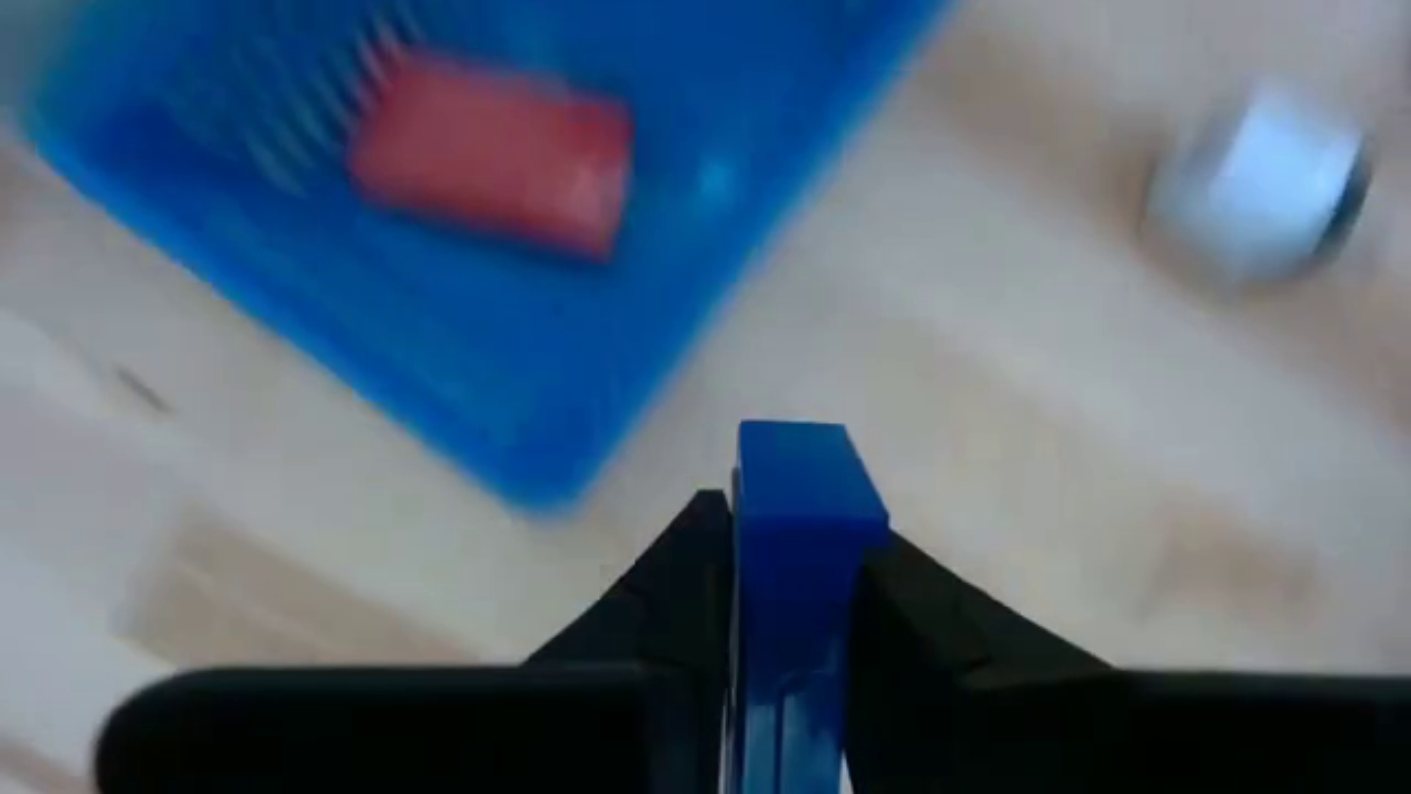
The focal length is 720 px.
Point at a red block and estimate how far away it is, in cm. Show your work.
Position in the image: (492, 151)
Edges: (366, 117), (627, 183)
Size in pixels = √((627 − 366)² + (183 − 117)²) = 269 px
Real size ≈ 6.4 cm
Distance = focal length × real size ÷ size in pixels = 720 × 6.4 ÷ 269 = 17.1 cm
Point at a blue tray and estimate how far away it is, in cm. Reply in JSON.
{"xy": [512, 349], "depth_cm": 18.4}
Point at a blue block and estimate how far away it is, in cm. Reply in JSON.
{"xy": [810, 510], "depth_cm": 8.0}
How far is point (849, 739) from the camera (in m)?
0.084
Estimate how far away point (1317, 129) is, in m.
0.179
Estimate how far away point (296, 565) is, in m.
0.187
